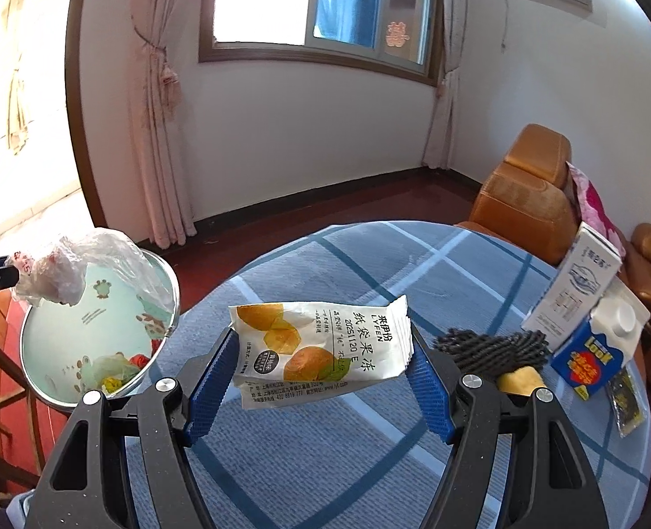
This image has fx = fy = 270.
> Let me know the depth of the white fruit-jelly packet seen at (x=319, y=350). Answer in mm. Roughly is fine.
It's roughly 107 millimetres from the lens.
> how far is it pixel (x=480, y=202) to the black scrubber seen at (x=493, y=350)
Answer in mm. Roughly is fine.
Roughly 910 millimetres.
> Let me check the distance from the blue checked tablecloth seen at (x=301, y=470) to pixel (x=325, y=90). Answer in mm. Roughly is fine.
About 1579 millimetres.
> Now determine: the black scrubber seen at (x=493, y=350) or the blue checked tablecloth seen at (x=301, y=470), which is farther from the camera?
Looks like the black scrubber.
> What's the z-distance of pixel (x=480, y=202) from the camera (mm)? Roughly is fine.
Approximately 912 millimetres.
> Compute the depth of pixel (x=434, y=387) in camera coordinates. Answer in mm. Roughly is fine.
Estimated at 74 millimetres.
